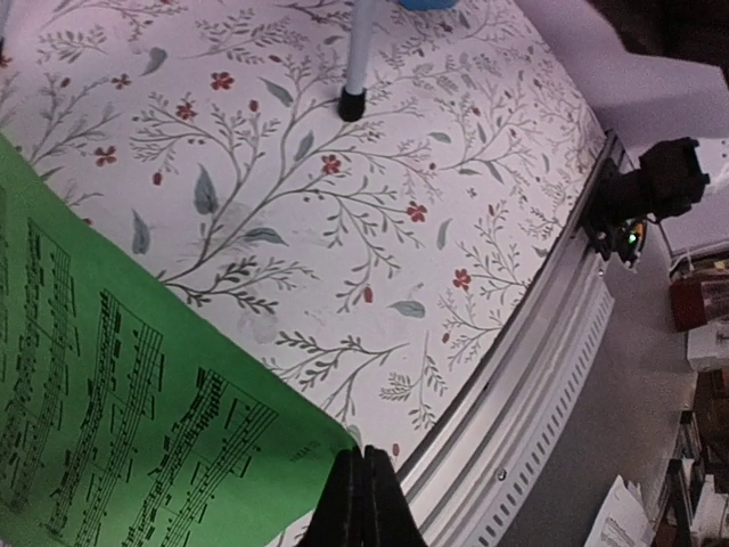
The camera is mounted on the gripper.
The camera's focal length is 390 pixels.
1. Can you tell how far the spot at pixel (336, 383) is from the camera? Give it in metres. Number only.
0.23
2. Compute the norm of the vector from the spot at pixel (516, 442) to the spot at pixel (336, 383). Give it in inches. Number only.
7
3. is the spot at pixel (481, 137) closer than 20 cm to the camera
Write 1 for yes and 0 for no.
0
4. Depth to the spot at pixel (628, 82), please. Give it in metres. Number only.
0.49
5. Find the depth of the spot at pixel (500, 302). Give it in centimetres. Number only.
31
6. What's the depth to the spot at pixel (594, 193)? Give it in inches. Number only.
18
